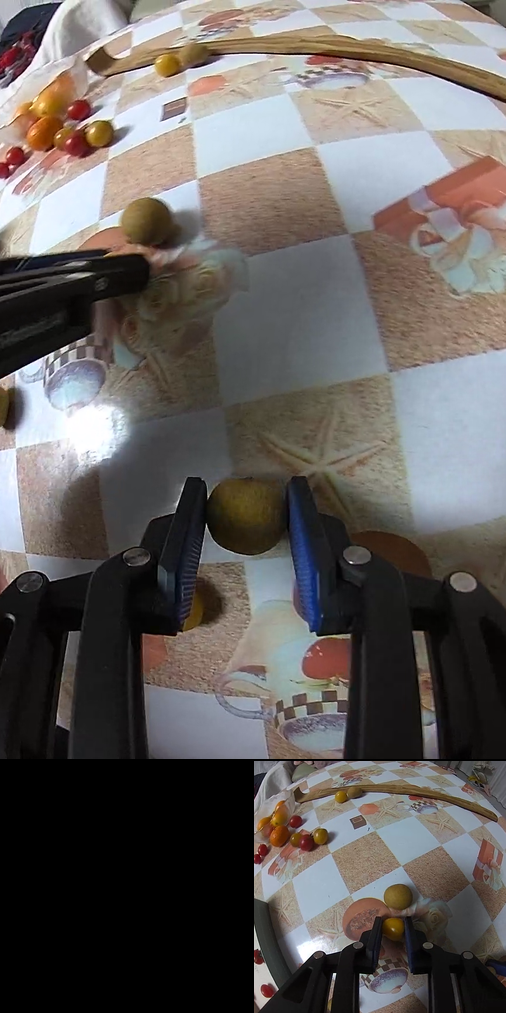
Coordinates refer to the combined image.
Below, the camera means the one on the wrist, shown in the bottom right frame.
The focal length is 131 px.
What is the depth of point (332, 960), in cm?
6.8
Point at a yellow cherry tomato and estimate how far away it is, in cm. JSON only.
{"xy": [393, 929], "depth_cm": 11.1}
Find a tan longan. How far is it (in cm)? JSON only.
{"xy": [397, 896], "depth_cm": 11.8}
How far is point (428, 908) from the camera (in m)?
0.14
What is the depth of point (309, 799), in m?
0.18
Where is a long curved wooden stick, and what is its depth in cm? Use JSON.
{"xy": [414, 791], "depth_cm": 19.0}
